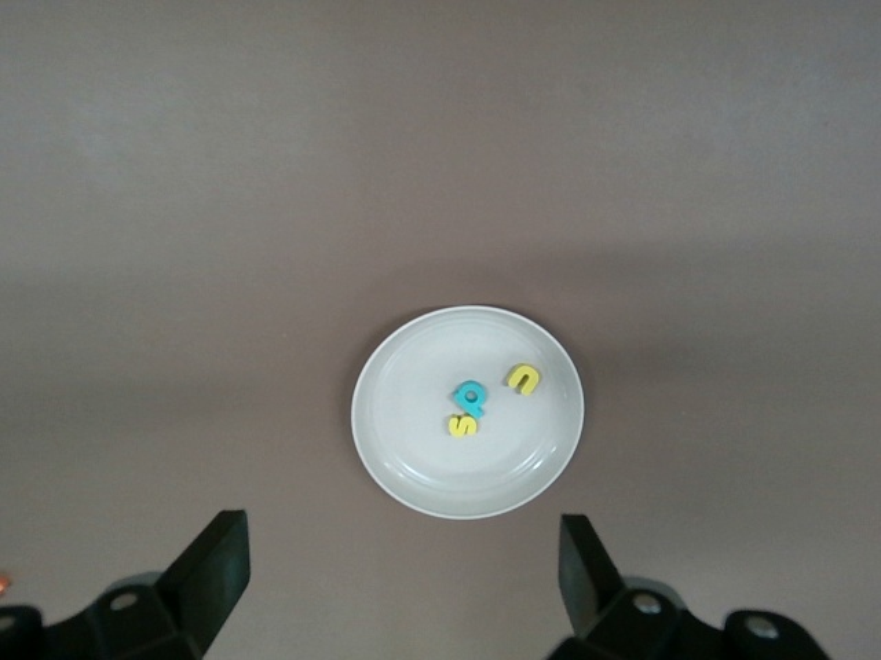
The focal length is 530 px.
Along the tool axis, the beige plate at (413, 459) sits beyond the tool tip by 31.2 centimetres.
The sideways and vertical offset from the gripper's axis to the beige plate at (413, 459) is 1.4 centimetres to the left and 9.3 centimetres down.
